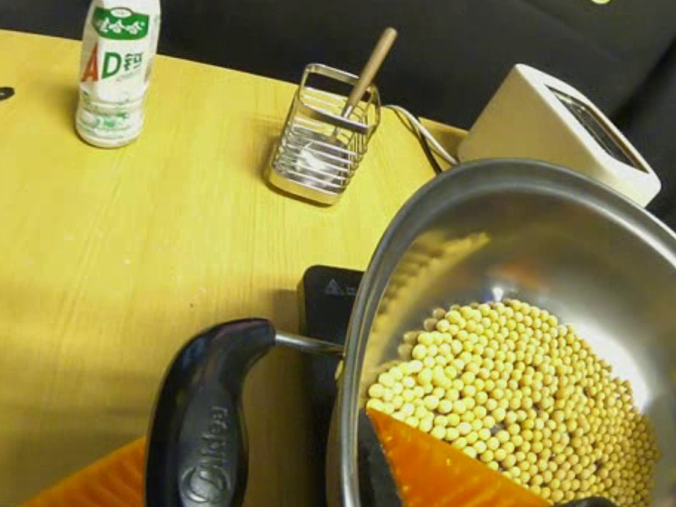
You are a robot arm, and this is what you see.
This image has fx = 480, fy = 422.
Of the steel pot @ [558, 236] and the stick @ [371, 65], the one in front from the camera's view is the steel pot.
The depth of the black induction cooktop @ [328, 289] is 305 mm.
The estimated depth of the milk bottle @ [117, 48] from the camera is 315 mm.
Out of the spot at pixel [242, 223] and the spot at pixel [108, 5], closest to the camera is the spot at pixel [108, 5].
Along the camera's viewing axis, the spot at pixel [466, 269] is 235 mm out.
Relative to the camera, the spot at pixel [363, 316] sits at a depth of 133 mm.
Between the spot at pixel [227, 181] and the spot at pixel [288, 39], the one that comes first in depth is the spot at pixel [227, 181].
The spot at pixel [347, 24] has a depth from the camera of 628 mm.
